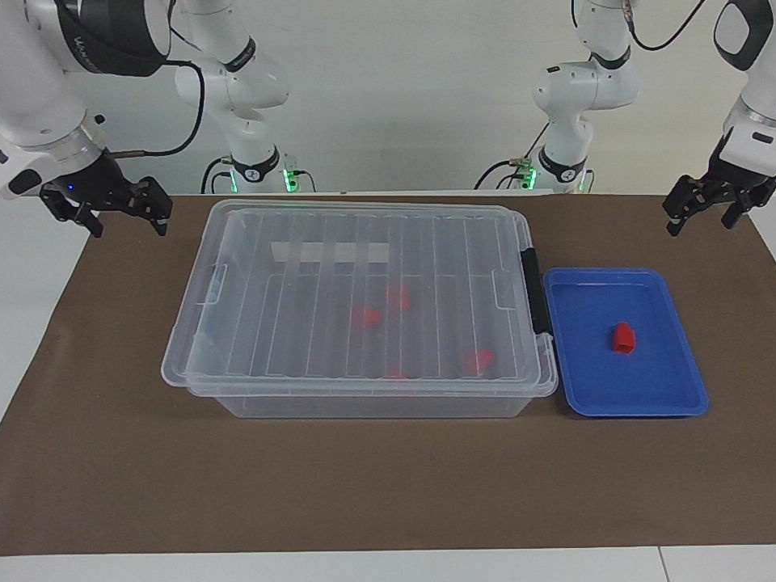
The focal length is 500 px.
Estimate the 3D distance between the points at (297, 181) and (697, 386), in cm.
109.5
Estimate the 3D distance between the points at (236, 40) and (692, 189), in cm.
89.7
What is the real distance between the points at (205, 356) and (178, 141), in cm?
135.1
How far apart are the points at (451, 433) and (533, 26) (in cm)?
129.4
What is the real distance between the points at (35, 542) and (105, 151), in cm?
63.0
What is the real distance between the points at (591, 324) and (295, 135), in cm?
130.8
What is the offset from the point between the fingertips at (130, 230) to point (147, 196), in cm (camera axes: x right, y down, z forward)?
6.9, -3.5, -8.2
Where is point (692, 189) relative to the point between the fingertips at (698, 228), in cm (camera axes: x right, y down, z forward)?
-6.3, -4.1, -9.3
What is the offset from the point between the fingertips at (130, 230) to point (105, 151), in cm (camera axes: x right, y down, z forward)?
4.2, -8.0, -12.9
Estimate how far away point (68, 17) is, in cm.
49.3
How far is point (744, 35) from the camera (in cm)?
57.4
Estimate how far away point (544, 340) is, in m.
0.808
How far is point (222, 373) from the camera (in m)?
0.756
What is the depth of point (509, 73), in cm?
166.9
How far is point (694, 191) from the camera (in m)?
0.671
